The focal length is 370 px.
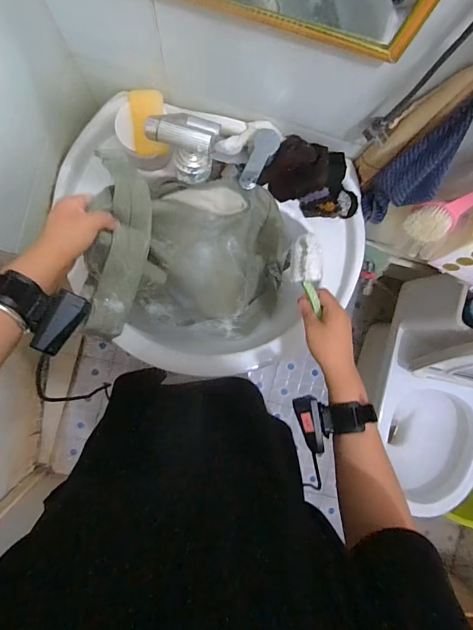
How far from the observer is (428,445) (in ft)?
3.775

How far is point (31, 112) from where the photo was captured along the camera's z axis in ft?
1.631

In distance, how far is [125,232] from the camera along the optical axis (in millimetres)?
474

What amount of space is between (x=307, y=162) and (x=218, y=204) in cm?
19.1

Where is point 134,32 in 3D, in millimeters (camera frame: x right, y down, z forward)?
(-168, -465, 611)

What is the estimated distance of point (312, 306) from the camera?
20.15 inches

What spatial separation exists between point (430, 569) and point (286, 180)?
1.865 ft

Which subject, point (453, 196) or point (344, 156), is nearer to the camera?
point (453, 196)

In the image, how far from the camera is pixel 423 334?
3.157 ft

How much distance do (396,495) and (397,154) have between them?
450 millimetres

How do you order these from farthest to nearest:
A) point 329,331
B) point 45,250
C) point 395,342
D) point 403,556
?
point 395,342 > point 329,331 > point 45,250 > point 403,556

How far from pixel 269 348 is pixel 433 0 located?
0.493 m

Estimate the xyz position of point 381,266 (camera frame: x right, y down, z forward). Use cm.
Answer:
(43.5, -14.5, 111.2)

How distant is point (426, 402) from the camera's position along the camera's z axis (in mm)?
1186

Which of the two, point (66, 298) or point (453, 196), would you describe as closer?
point (66, 298)

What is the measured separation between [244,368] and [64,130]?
1.613 ft

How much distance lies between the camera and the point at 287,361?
65.3 centimetres

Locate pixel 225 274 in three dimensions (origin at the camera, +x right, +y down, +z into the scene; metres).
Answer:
(-0.020, -0.071, 0.649)

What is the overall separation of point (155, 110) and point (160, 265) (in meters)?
0.250

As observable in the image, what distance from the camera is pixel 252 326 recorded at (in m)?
0.704

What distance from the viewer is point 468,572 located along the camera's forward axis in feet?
4.123

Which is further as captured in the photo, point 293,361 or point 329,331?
point 293,361

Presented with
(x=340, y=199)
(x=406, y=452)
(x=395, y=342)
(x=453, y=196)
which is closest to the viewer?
(x=453, y=196)
